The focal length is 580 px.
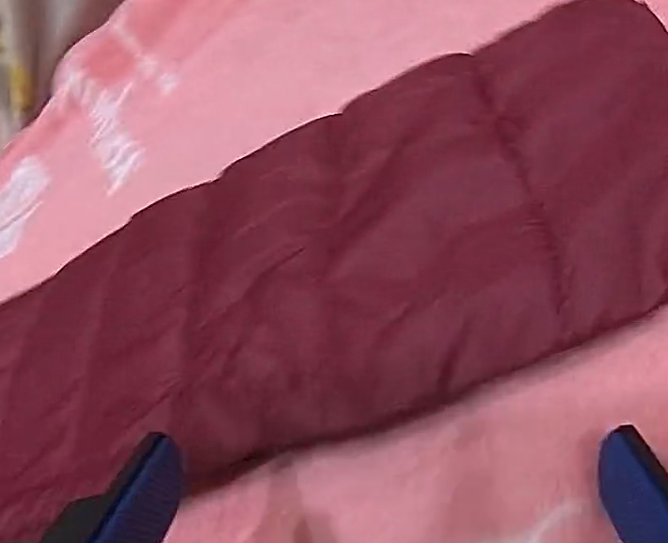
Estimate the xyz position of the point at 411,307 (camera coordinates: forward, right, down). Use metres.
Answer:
(0.141, 0.019, 0.009)

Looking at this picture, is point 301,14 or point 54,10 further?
point 54,10

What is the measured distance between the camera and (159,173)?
30.7cm

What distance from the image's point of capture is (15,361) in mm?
259

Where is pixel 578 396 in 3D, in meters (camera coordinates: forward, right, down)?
(0.113, 0.051, 0.026)

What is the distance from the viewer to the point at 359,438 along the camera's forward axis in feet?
0.45

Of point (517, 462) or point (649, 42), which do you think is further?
point (649, 42)

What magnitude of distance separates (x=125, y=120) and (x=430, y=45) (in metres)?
0.25

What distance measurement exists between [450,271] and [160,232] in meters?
0.15

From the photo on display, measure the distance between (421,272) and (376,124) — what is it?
73 mm

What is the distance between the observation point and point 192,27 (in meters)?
0.45

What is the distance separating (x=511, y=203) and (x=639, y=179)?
33 millimetres

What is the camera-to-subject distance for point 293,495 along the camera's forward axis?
0.14 meters

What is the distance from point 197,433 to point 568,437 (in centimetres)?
10.2

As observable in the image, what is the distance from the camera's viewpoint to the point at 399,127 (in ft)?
0.61

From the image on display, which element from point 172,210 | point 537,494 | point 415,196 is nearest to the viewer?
point 537,494

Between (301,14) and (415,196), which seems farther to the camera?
(301,14)

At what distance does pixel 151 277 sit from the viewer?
0.754ft

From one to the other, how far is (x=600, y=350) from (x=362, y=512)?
64 mm

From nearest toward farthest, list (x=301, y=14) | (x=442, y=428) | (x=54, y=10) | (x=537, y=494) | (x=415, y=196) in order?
(x=537, y=494) → (x=442, y=428) → (x=415, y=196) → (x=301, y=14) → (x=54, y=10)

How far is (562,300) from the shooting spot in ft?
0.39

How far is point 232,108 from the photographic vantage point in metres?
0.31

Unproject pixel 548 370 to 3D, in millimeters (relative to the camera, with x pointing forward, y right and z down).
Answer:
(120, 47, 22)
